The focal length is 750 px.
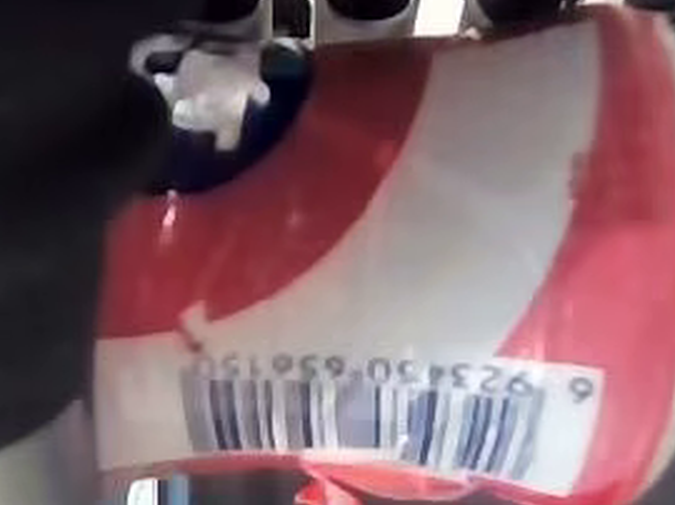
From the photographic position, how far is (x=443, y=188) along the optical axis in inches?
3.85

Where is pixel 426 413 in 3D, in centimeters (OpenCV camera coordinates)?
(1.1, 2.0, 9.4)

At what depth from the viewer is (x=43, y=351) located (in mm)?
66

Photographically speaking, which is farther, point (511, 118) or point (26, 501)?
point (511, 118)

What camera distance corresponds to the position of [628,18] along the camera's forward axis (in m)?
0.104

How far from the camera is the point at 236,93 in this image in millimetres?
98

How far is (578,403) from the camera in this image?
10.0 cm

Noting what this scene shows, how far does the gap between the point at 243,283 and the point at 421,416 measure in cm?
2.7

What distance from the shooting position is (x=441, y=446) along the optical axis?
0.318 feet

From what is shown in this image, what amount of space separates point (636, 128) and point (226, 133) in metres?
0.050

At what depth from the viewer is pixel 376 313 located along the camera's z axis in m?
0.093

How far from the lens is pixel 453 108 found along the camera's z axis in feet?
0.333

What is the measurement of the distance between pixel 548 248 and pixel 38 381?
2.41 inches

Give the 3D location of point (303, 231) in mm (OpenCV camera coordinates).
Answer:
(-4, -3, 95)

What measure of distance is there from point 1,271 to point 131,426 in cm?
3.9

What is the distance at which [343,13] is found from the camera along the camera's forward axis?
0.123m

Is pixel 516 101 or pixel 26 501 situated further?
pixel 516 101

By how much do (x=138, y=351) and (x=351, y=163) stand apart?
36mm

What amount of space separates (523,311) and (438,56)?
36 millimetres

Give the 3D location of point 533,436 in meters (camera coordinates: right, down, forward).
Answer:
(0.025, 0.024, 0.100)
